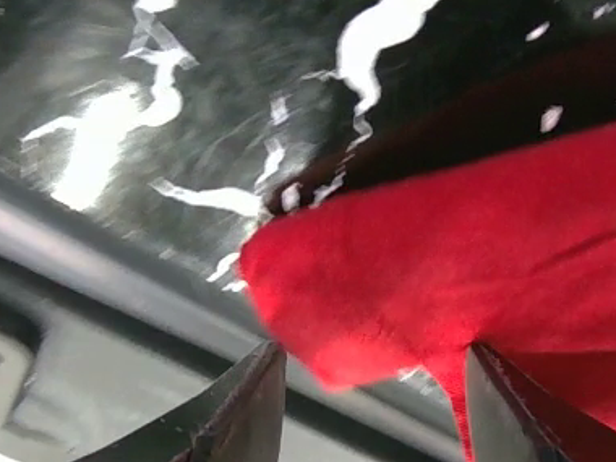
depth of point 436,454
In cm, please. 19.3
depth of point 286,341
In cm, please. 14.6
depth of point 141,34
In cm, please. 11.3
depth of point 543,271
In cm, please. 11.8
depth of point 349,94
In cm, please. 11.0
